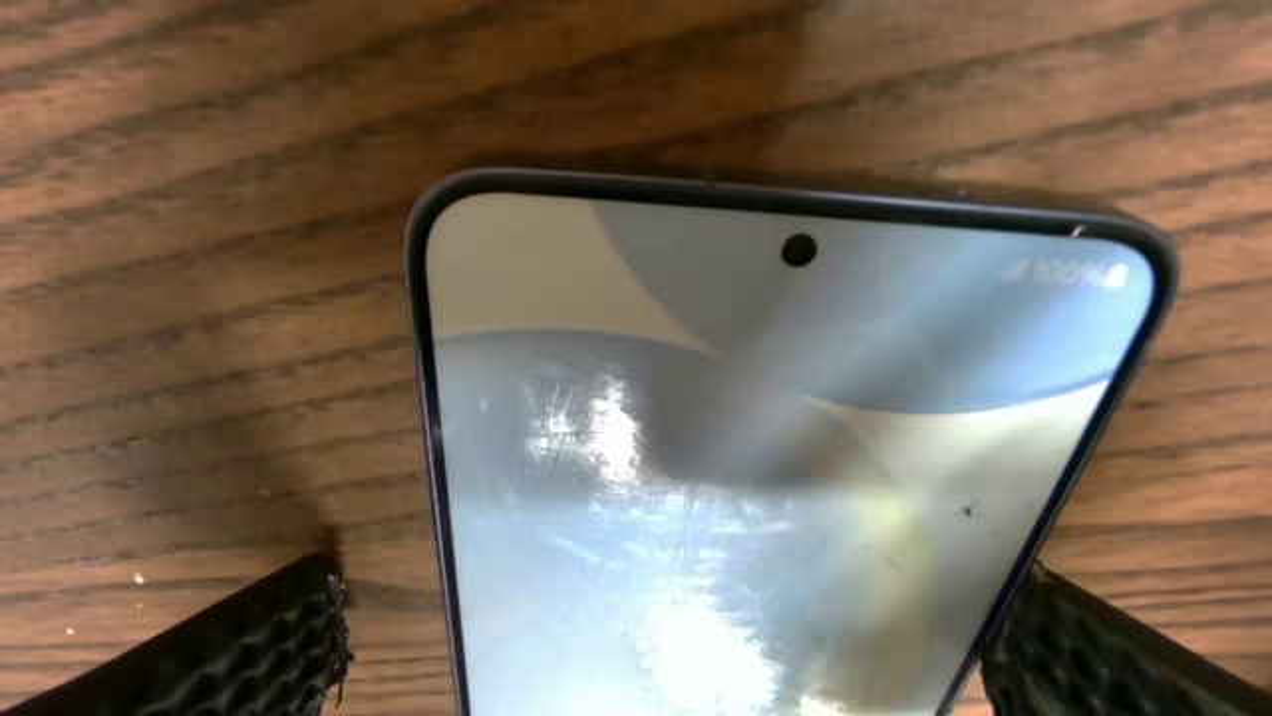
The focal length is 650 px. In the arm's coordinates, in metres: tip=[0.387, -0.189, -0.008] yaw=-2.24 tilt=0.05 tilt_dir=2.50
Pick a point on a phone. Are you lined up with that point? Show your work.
Phone: pixel (770, 386)
Where the gripper would land: (630, 588)
Error right in the picture ~ 0.016 m
Error up in the picture ~ 0.037 m
Picture right, in the arm's axes = (cos(yaw), sin(yaw)) = (cos(-2.24), sin(-2.24)) = (-0.620, -0.784)
Picture up, in the arm's axes = (-sin(yaw), cos(yaw)) = (0.784, -0.620)
Move = error right * picture right + error up * picture up = 0.016 * (-0.620, -0.784) + 0.037 * (0.784, -0.620) = (0.019, -0.035) m
New position = tip + move = (0.387, -0.189) + (0.019, -0.035) = (0.406, -0.224) m
Length of the move = sqrt(0.019**2 + (-0.035)**2) = 0.040 m
Lined up (within 0.02 m)? 0.040 >= 0.02, so no
